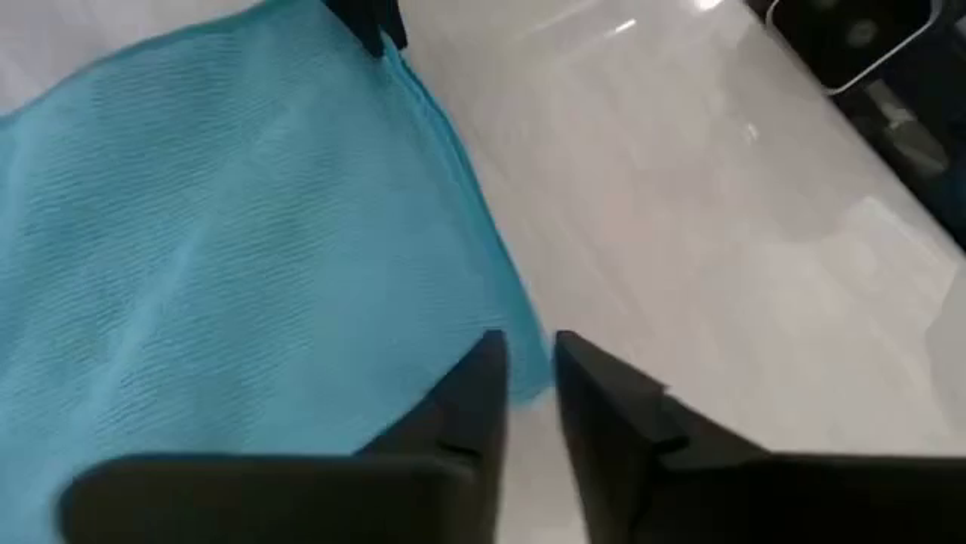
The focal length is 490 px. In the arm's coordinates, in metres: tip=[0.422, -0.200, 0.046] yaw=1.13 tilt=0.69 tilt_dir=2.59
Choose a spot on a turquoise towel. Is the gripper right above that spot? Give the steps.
Turquoise towel: pixel (257, 269)
Going straight down, the gripper lands at: (508, 384)
Offset right in the picture ~ -0.078 m
Offset up in the picture ~ 0.033 m
Picture right, in the arm's axes = (cos(yaw), sin(yaw)) = (cos(1.13), sin(1.13)) = (0.427, 0.904)
Picture up, in the arm's axes = (-sin(yaw), cos(yaw)) = (-0.904, 0.427)
Move = offset right * picture right + offset up * picture up = -0.078 * (0.427, 0.904) + 0.033 * (-0.904, 0.427) = (-0.063, -0.056) m
Goal = tip + move = (0.422, -0.200) + (-0.063, -0.056) = (0.359, -0.256) m
Distance to move = sqrt((-0.063)**2 + (-0.056)**2) = 0.084 m
Lined up (within 0.02 m)? 0.084 >= 0.02, so no
